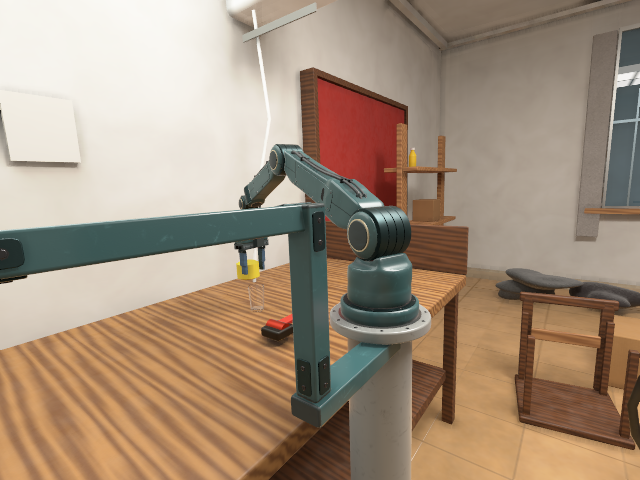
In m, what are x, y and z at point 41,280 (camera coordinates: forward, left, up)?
(1.092, 0.905, -0.132)

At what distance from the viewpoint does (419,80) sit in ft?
11.404

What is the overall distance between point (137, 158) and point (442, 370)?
1.603m

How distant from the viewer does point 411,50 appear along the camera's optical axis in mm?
3267

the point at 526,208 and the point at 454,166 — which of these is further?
the point at 454,166

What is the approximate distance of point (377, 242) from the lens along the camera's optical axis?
0.533m

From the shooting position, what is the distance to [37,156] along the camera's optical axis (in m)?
1.047

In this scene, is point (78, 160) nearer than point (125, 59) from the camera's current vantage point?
Yes

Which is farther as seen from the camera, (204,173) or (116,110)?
(204,173)

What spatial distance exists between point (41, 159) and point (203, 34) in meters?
0.868

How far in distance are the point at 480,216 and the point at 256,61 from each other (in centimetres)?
318.7

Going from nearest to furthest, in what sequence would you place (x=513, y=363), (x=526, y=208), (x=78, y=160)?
(x=78, y=160), (x=513, y=363), (x=526, y=208)

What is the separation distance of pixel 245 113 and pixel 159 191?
0.618m

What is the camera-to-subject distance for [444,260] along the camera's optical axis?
1.560 meters

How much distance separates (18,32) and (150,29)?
1.431ft

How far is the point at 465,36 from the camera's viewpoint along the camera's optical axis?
3.694 m

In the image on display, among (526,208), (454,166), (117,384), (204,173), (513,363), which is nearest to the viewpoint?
(117,384)

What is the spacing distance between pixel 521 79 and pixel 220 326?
3.955 m

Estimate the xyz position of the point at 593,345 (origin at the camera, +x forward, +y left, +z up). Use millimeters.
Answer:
(1701, -1385, -534)

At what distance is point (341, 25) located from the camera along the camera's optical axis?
2.317 metres

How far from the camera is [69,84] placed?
111.6 centimetres

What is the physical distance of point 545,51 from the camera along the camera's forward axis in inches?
132.00

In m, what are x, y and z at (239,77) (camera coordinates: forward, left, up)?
(1.663, 0.399, 0.805)
